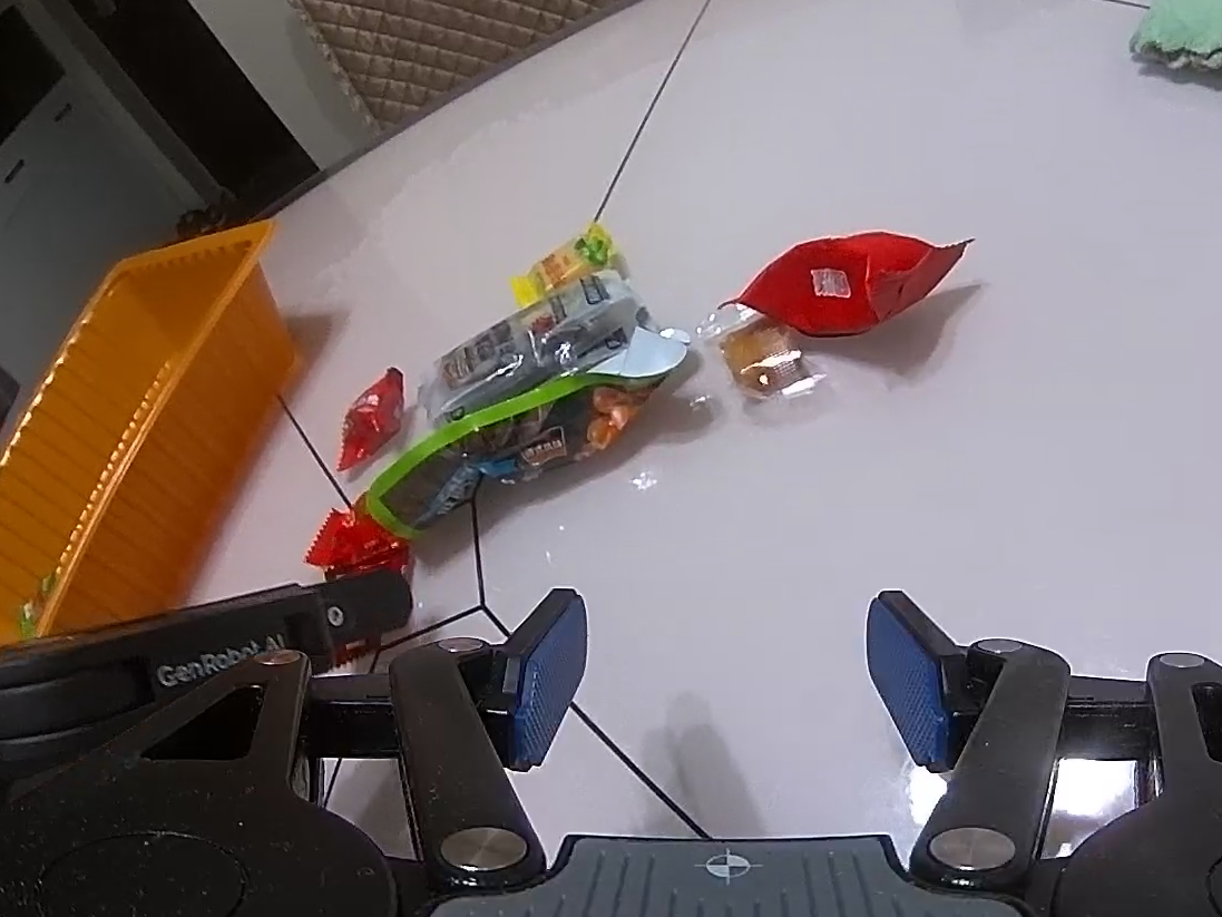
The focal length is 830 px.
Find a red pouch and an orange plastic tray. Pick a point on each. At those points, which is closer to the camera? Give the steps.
Red pouch: at (837, 284), depth ≈ 24.2 cm
Orange plastic tray: at (149, 334), depth ≈ 43.7 cm
Depths: 24.2 < 43.7
Closer: red pouch
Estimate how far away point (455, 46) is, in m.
1.01
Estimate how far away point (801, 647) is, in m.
0.21
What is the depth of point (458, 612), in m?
0.26
